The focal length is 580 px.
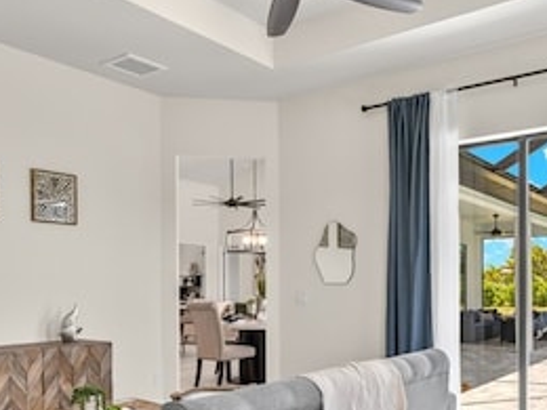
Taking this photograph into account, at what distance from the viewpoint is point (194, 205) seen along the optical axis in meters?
10.7

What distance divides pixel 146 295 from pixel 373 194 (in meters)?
2.28

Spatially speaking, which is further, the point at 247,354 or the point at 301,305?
the point at 247,354

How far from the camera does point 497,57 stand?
4.34m

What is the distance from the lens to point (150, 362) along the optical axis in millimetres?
5404

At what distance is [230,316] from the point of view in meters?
8.14

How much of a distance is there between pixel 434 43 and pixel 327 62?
0.85 m

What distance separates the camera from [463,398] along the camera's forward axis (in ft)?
14.2

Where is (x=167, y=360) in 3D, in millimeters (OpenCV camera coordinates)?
(-981, 1499, 5514)

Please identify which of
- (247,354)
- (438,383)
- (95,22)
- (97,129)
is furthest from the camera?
(247,354)

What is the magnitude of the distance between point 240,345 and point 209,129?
2674 millimetres

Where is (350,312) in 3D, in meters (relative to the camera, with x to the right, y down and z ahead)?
(0.70, 0.96, 5.01)

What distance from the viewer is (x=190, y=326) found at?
7.63 meters

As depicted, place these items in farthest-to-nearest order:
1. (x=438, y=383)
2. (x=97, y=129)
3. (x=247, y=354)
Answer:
(x=247, y=354) → (x=97, y=129) → (x=438, y=383)

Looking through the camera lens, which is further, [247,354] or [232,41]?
[247,354]

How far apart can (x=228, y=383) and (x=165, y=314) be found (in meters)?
2.03

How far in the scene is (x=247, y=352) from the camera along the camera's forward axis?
21.9 feet

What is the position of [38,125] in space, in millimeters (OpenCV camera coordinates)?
(-1753, -559, 4934)

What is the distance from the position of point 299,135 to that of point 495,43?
1.96 metres

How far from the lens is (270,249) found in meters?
5.62

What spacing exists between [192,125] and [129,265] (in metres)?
1.45

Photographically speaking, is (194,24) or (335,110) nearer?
(194,24)

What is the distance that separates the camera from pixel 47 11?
4.14 m
